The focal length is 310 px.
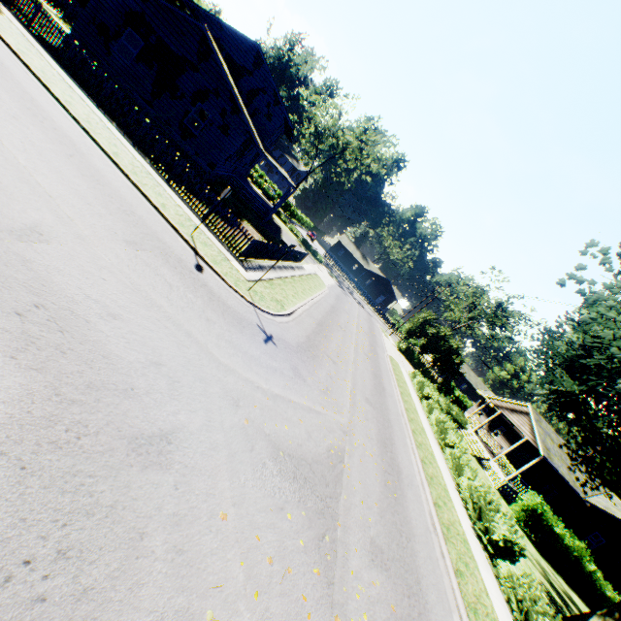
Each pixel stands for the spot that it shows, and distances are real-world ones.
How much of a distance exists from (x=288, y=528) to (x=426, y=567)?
5251 millimetres

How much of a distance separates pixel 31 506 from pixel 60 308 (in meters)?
3.06

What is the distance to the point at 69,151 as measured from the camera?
362 inches

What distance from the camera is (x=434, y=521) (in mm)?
10609

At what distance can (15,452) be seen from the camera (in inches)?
130

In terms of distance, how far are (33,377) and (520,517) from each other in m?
28.1

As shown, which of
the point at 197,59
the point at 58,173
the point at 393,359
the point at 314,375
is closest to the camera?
the point at 58,173

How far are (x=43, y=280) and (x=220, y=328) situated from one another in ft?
13.5

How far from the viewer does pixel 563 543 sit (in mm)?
20594

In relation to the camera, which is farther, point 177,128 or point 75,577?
point 177,128

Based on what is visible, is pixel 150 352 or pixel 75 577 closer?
pixel 75 577

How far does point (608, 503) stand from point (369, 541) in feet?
99.3

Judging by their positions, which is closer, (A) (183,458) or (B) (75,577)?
(B) (75,577)

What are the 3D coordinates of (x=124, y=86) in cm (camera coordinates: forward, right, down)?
(1898, -1136, -1367)

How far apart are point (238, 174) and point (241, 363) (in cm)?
2916

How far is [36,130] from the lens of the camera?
28.1 ft

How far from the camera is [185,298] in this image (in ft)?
27.4

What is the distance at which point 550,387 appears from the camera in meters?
16.1

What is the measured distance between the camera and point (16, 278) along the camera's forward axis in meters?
4.81

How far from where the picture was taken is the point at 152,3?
17594 mm

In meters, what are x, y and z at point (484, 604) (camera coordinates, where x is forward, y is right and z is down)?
(8.97, 5.03, 8.48)

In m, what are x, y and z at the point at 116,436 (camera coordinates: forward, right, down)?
(4.26, -2.65, 1.72)

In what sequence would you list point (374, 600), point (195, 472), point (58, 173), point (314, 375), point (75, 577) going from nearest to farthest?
point (75, 577), point (195, 472), point (374, 600), point (58, 173), point (314, 375)
